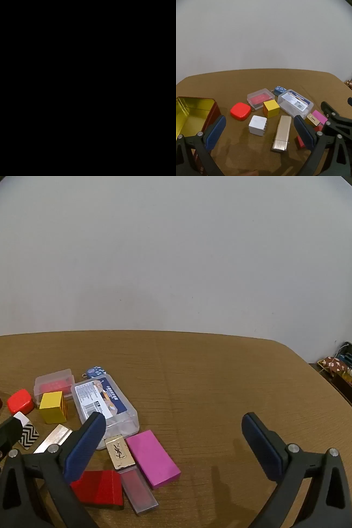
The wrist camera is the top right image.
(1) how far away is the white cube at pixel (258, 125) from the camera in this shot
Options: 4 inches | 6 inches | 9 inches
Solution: 6 inches
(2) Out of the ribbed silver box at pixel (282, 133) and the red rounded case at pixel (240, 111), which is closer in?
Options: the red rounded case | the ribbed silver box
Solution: the ribbed silver box
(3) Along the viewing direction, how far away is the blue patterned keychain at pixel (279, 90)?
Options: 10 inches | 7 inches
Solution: 10 inches
